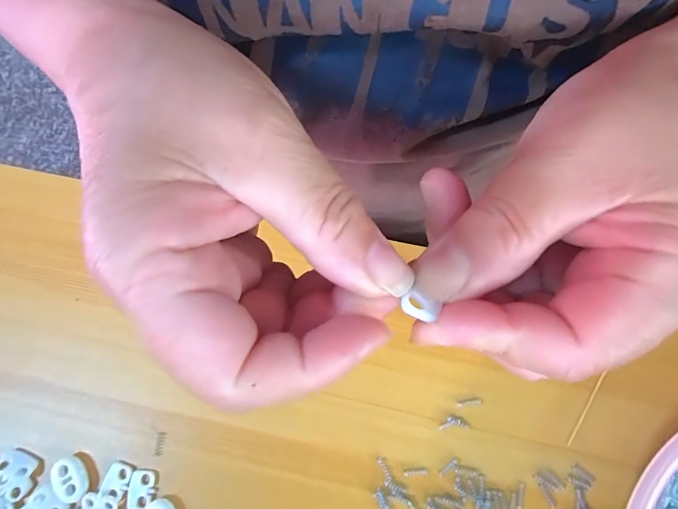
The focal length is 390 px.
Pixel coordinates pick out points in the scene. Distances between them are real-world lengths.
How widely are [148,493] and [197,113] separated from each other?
19.8 centimetres

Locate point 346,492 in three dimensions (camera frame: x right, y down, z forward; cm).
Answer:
(0.4, 12.0, 19.8)

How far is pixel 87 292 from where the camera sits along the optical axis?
230mm

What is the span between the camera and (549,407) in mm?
208

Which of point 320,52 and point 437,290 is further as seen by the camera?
point 320,52

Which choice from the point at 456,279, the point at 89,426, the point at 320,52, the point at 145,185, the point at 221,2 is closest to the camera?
the point at 145,185

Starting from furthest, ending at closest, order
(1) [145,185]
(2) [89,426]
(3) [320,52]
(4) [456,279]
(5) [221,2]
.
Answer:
(2) [89,426], (3) [320,52], (5) [221,2], (4) [456,279], (1) [145,185]

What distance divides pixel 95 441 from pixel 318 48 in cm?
23.3

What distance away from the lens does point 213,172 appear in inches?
3.70

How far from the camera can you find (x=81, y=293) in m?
0.23

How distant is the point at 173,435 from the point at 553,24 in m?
0.26

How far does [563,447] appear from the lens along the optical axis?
0.20 metres

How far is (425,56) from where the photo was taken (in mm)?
182

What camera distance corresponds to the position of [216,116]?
9.3cm

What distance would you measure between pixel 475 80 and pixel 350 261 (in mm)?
131

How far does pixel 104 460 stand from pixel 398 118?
232 mm

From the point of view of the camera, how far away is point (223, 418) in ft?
0.69

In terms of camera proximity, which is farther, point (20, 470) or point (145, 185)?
point (20, 470)

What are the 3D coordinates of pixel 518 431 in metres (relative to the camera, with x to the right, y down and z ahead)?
(0.094, 0.092, 0.205)

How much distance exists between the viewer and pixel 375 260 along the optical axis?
0.354 feet

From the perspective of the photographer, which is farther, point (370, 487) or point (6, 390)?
point (6, 390)

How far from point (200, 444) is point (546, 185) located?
0.20 metres

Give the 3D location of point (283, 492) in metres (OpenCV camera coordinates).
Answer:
(-0.028, 0.120, 0.200)
